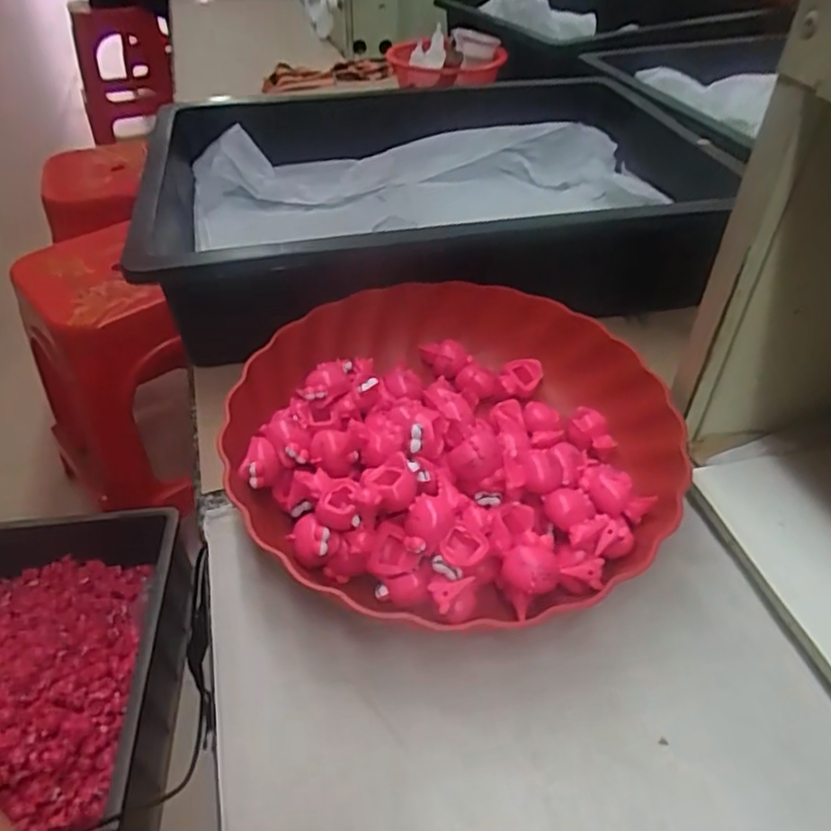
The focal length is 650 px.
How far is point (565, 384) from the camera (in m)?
0.335
